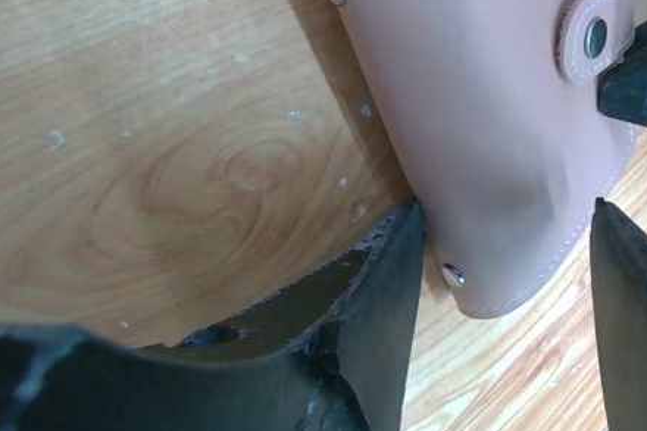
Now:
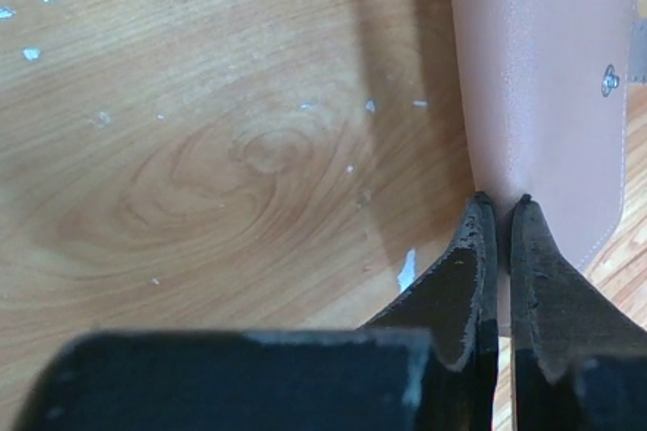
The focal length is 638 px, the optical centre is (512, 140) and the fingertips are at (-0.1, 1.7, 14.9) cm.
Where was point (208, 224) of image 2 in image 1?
[185, 254]
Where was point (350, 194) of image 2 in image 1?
[344, 209]
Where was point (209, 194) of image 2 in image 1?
[186, 220]
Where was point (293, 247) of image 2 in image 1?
[282, 272]
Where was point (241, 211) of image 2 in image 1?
[223, 236]
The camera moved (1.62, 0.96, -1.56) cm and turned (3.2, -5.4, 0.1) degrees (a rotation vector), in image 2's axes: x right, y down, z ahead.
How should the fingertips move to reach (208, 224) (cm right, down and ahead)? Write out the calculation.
Same point in image 1: (185, 254)
Lens distortion: small
With the camera's turn undone = (185, 254) rotated by (-3.2, 5.4, -0.1) degrees = (255, 286)
Disparity in y = 286 - 224 = 62 px
Pixels from centre = 286 - 140 = 146 px
Depth = (focal length * move down - pixels from centre * move ahead) / disparity = (638 * 0.96 - 146 * (-1.56)) / 62 = (612.48 - (-227.76)) / 62 = 840.24 / 62 = 13.6 cm
Right of the camera = (x - centre x) * depth / focal length = (208 - 512) * 13.6 / 638 = -6.5 cm
Down from the camera = (y - centre y) * depth / focal length = (224 - 140) * 13.6 / 638 = 1.8 cm
Offset = (right, down, depth) - fingertips = (-6.5, 1.8, 13.6) - (-0.1, 1.7, 14.9) = (-6.4, 0.1, -1.3) cm
Would closing now pinch that exact spot? no
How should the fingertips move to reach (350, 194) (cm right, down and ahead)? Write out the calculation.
Same point in image 1: (344, 209)
Lens distortion: small
With the camera's turn undone = (344, 209) rotated by (-3.2, 5.4, -0.1) degrees = (406, 244)
Disparity in x = 406 - 350 = 56 px
Pixels from centre = 406 - 512 = -106 px
Depth = (focal length * move right - pixels from centre * move ahead) / disparity = (638 * 1.62 - (-106) * (-1.56)) / 56 = (1033.56 - 165.36) / 56 = 868.2 / 56 = 15.5 cm
Right of the camera = (x - centre x) * depth / focal length = (350 - 512) * 15.5 / 638 = -3.9 cm
Down from the camera = (y - centre y) * depth / focal length = (194 - 140) * 15.5 / 638 = 1.3 cm
Offset = (right, down, depth) - fingertips = (-3.9, 1.3, 15.5) - (-0.1, 1.7, 14.9) = (-3.8, -0.4, 0.6) cm
Would closing now pinch that exact spot? maybe
